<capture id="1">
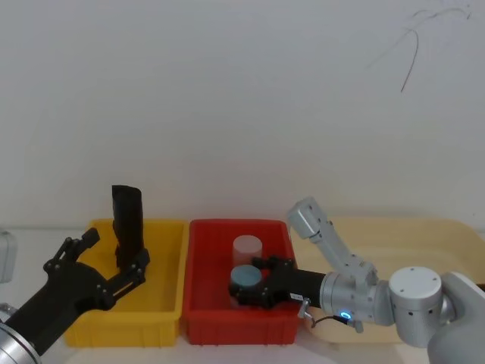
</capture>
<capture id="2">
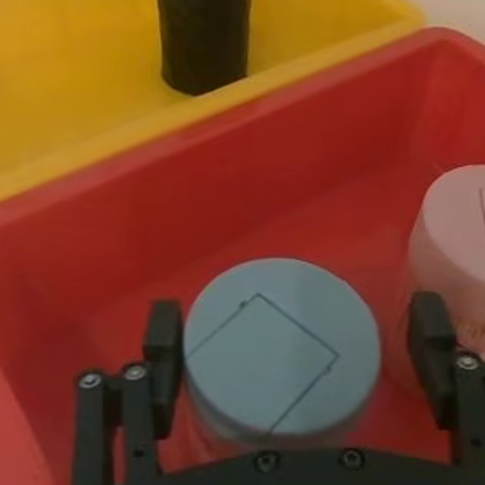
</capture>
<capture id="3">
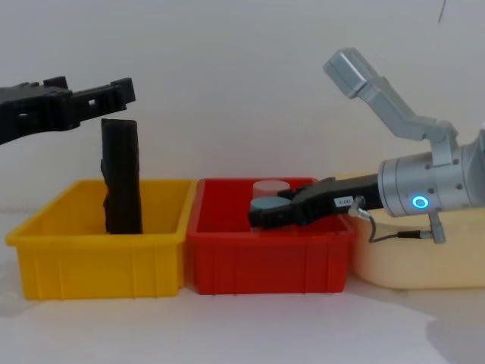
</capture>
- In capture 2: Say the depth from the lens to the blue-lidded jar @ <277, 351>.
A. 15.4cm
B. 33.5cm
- A.
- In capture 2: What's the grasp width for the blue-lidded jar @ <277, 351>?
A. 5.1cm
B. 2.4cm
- A.
